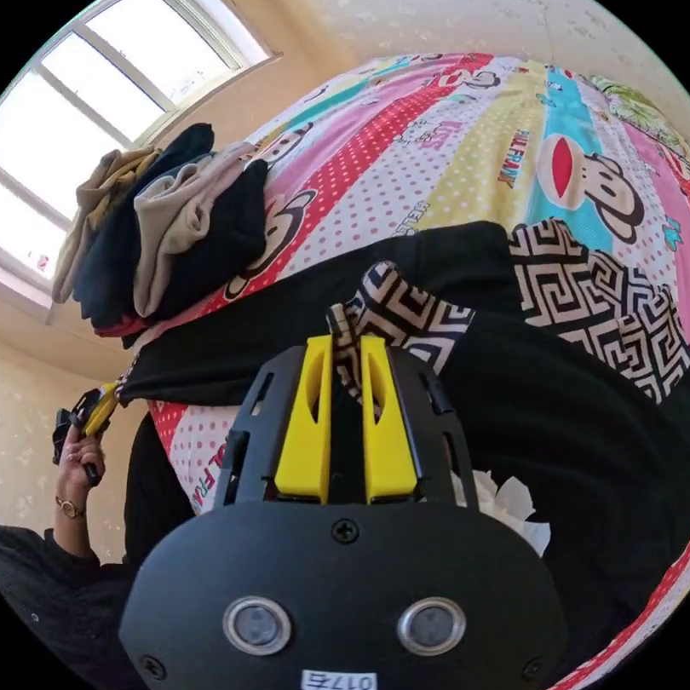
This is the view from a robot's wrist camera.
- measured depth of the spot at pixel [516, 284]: 0.189 m
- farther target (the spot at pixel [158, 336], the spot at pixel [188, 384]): The spot at pixel [158, 336]
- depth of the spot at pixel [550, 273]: 0.177 m
